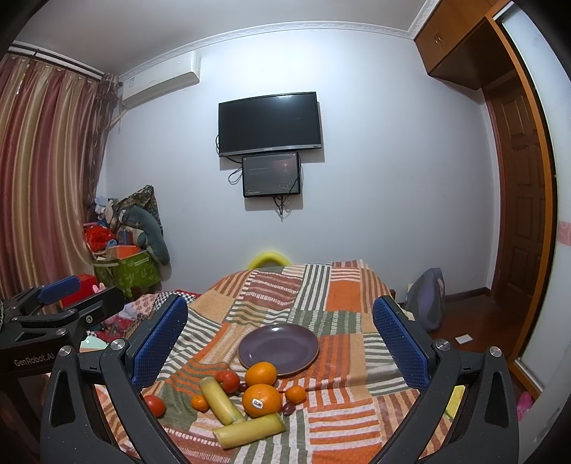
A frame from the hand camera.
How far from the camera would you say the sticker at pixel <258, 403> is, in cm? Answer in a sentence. Looking through the camera, the sticker at pixel <258, 403> is about 27 cm away.
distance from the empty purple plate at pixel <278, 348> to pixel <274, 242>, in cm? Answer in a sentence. From the empty purple plate at pixel <278, 348> to pixel <274, 242> it is 111 cm.
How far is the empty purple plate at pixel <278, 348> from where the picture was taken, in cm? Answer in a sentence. The depth of the empty purple plate at pixel <278, 348> is 49 cm.
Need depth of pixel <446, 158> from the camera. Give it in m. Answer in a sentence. In camera coordinates, pixel <446, 158> has a depth of 1.29 m.
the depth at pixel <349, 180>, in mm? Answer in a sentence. Pixel <349, 180> is at a depth of 1439 mm.
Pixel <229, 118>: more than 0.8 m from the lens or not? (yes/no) Yes.
